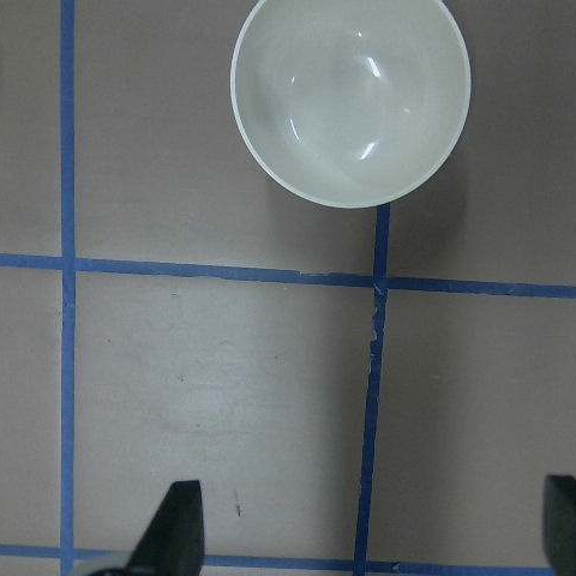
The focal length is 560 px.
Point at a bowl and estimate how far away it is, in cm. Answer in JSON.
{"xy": [351, 89], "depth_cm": 41.3}
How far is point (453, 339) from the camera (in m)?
0.443
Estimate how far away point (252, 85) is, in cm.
37.0
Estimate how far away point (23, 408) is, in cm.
44.1
